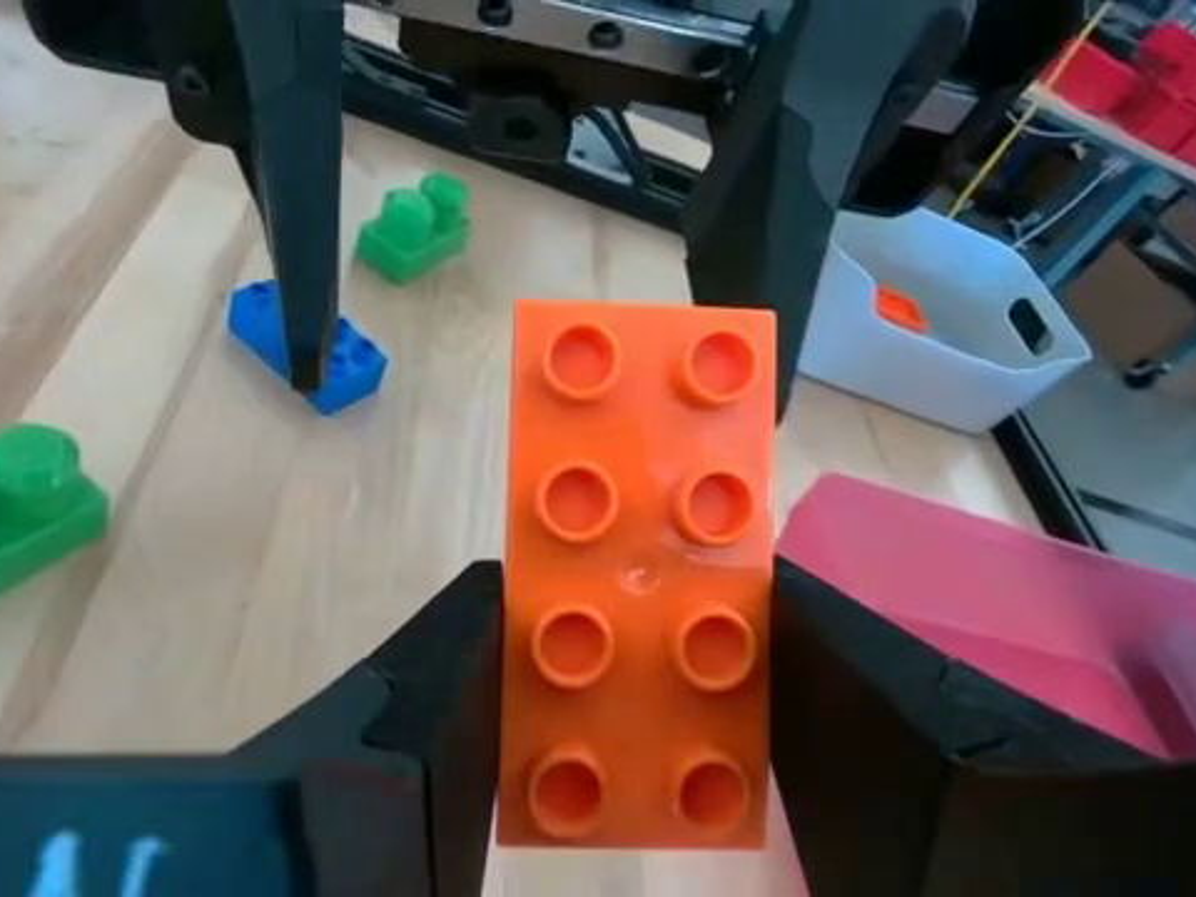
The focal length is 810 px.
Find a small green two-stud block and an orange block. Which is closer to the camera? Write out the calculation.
Small green two-stud block: pixel (417, 235), depth ≈ 39.2 cm
Orange block: pixel (636, 569), depth ≈ 9.4 cm
Compare the depths: 9.4 < 39.2
Closer to the camera: orange block
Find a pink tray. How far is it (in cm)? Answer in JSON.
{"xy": [1102, 634], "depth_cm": 39.4}
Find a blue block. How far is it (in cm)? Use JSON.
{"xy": [355, 370], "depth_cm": 32.4}
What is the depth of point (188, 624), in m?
0.251
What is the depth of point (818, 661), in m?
0.079
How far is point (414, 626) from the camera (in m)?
0.083
